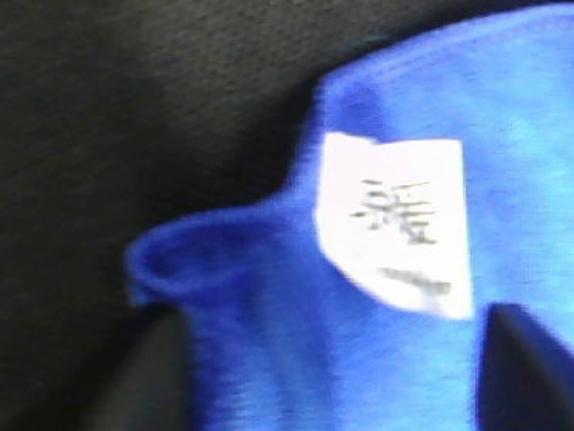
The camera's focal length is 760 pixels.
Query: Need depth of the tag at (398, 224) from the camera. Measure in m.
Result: around 0.125 meters
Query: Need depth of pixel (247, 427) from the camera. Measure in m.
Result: around 0.118 meters
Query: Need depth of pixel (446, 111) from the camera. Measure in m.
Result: around 0.126 meters
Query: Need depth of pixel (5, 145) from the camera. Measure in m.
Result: around 0.104 meters
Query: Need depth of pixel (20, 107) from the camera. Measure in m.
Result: around 0.104 meters
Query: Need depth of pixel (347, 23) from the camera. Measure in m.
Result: around 0.119 meters
